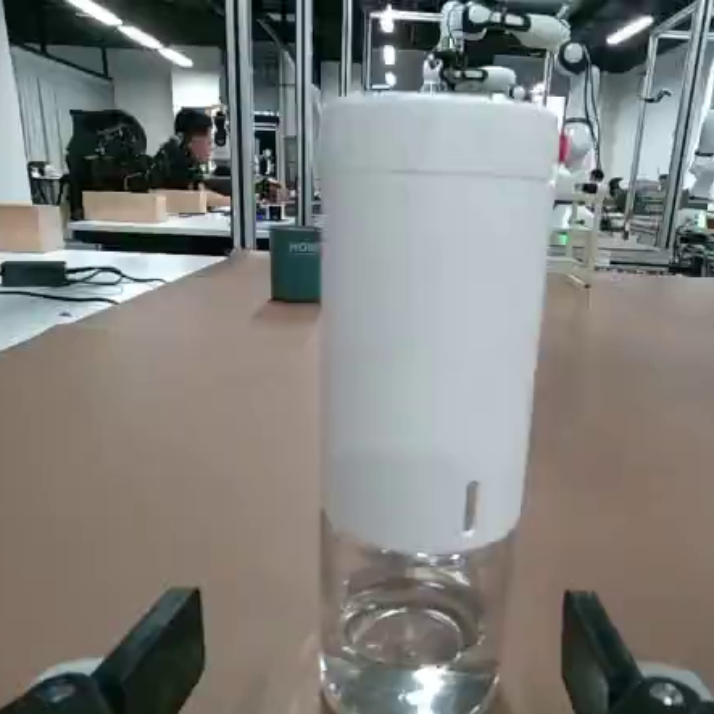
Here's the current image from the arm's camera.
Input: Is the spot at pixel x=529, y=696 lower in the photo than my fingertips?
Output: yes
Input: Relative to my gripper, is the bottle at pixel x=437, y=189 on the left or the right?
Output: right
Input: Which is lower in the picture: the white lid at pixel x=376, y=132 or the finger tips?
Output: the finger tips
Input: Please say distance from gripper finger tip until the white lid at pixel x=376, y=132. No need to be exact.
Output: 0.11 m
